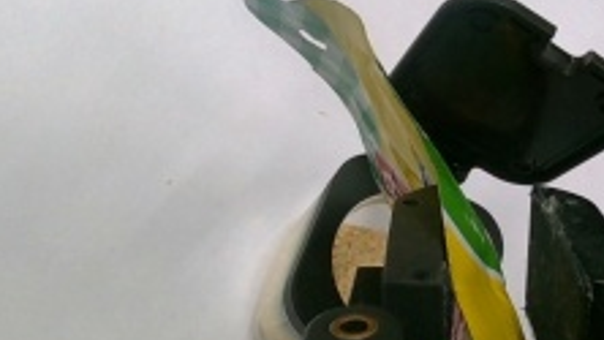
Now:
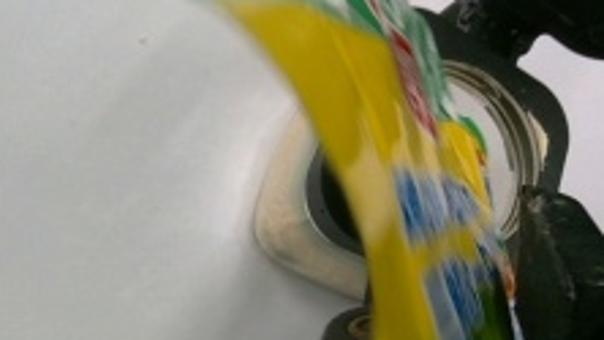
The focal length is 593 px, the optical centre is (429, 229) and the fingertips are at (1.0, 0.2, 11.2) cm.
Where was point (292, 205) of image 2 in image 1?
[283, 308]
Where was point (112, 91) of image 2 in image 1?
[143, 222]
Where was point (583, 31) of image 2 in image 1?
[505, 163]
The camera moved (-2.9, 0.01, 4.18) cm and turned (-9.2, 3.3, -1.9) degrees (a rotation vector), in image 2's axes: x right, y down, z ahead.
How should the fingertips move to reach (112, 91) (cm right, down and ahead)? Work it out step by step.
In image 1: (143, 222)
Lens distortion: small, but there's too little parallax to triangulate reliably
Depth by eye ~ 20.3 cm
Right of the camera ~ -11.0 cm
Down from the camera ~ -4.8 cm
From the fingertips = (right, down, depth) - fingertips = (-11.0, -4.8, 20.3) - (1.0, 0.2, 11.2) = (-12.0, -5.0, 9.1) cm
Between the fingers? no
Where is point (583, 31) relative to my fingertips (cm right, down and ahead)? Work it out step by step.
In image 1: (505, 163)
Lens distortion: small
Without the rotation = (505, 163) rotated by (9.2, -3.3, 1.9) degrees = (476, 67)
Parallax in x = 476 - 583 = -107 px
Pixels from centre = 476 - 429 = 47 px
Depth = (focal length * move right - pixels from centre * move ahead) / parallax = (593 * (-2.9) - 47 * 4.18) / (-107) = (-1719.7 - 196.46) / (-107) = -1916.16 / (-107) = 17.9 cm
Right of the camera = (x - centre x) * depth / focal length = (583 - 429) * 17.9 / 593 = 4.6 cm
Down from the camera = (y - centre y) * depth / focal length = (31 - 229) * 17.9 / 593 = -6.0 cm
From the fingertips = (right, down, depth) - fingertips = (4.6, -6.0, 17.9) - (1.0, 0.2, 11.2) = (3.6, -6.2, 6.7) cm
Between the fingers? no
